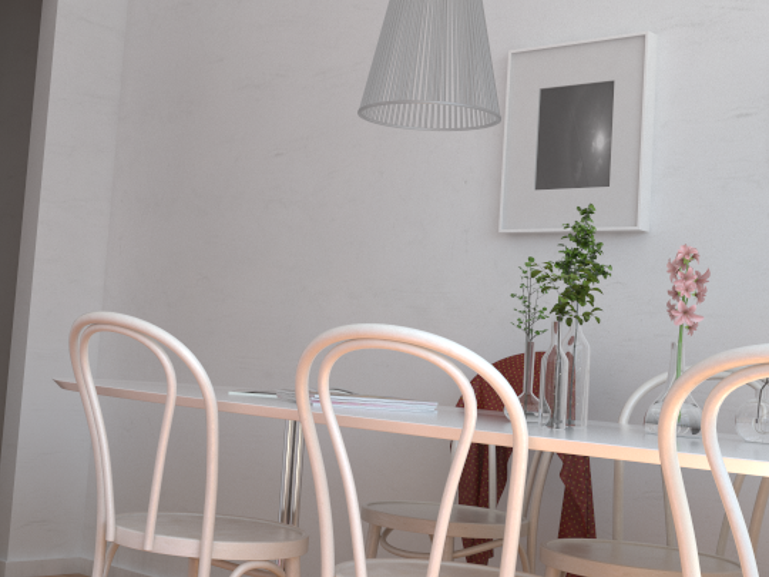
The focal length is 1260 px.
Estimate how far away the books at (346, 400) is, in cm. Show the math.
Endpoints: (278, 398), (438, 404)
True size ≈ 32.4 cm
Apparent size = sqrt((438 - 278)^2 + (404 - 398)^2) = 160 px
Depth = focal length * true size / apparent size = 1260 * 32.4 / 160 = 255.2 cm
